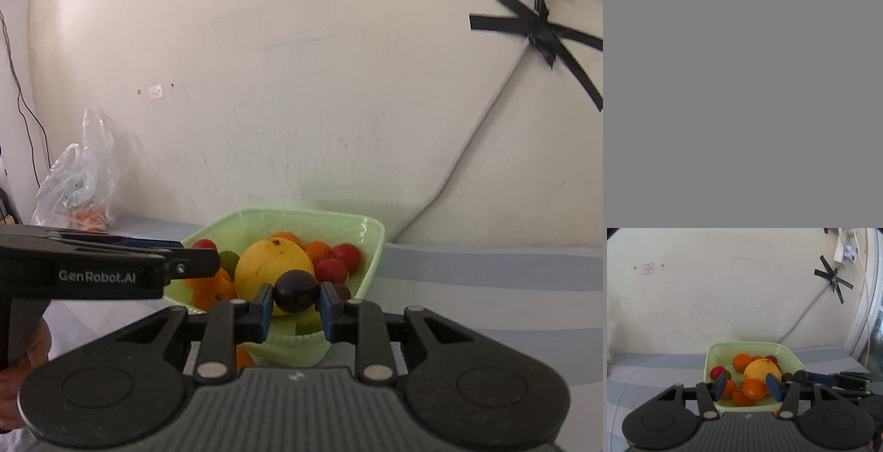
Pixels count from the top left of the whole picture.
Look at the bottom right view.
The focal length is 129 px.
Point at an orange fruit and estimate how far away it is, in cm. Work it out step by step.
Position in the image: (753, 389)
Edge pixels: (749, 378), (758, 400)
Size in pixels = √((758 − 749)² + (400 − 378)²) = 24 px
Actual size ≈ 2.9 cm
Distance = focal length × actual size / size in pixels = 129 × 2.9 / 24 = 15.6 cm
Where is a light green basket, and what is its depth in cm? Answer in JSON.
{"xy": [708, 359], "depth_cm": 21.3}
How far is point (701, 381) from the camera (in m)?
0.222
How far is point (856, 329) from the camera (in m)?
0.416
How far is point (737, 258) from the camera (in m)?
0.218
